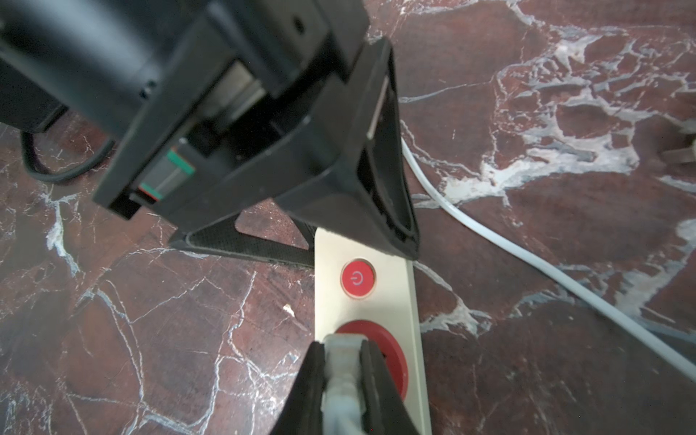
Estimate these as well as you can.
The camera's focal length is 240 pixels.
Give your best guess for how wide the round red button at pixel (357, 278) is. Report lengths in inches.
About 0.6in across.

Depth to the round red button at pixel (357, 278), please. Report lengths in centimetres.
Around 11.4cm.

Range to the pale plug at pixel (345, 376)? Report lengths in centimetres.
I'd estimate 7.4cm.

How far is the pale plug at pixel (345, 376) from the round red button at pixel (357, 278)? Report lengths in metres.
Just about 0.044m.

